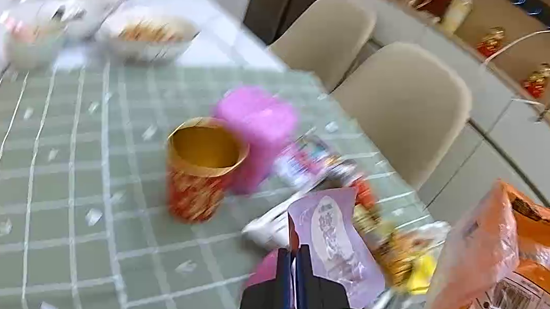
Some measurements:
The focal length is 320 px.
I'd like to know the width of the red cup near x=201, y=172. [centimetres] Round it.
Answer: 6 centimetres
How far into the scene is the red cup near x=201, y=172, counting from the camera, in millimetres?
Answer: 254 millimetres
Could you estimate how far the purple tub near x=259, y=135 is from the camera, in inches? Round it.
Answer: 12 inches
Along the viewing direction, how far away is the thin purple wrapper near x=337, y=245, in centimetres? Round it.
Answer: 15 centimetres
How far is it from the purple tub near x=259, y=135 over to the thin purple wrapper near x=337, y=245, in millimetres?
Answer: 172 millimetres
